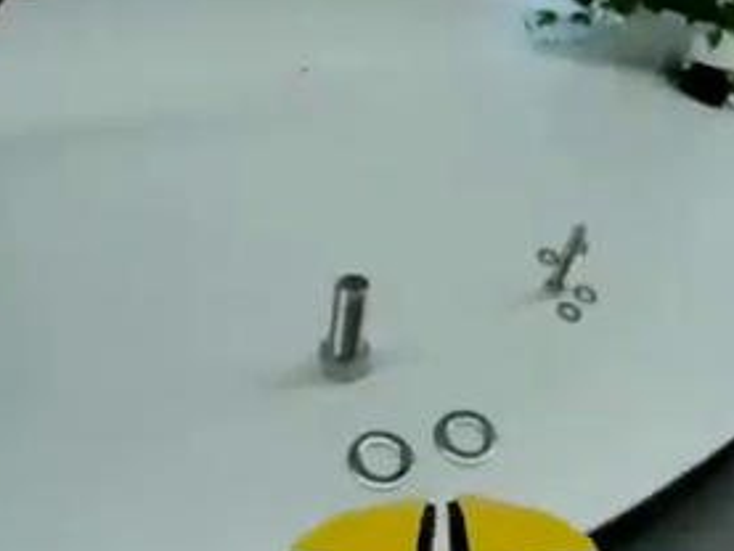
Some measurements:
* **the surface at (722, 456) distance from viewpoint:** 32.0 cm
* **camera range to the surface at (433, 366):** 34.8 cm
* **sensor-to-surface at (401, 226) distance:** 45.2 cm
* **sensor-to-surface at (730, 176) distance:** 62.9 cm
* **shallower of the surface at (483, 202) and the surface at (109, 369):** the surface at (109, 369)
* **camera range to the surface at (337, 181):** 48.8 cm
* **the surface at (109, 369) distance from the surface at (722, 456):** 40.7 cm
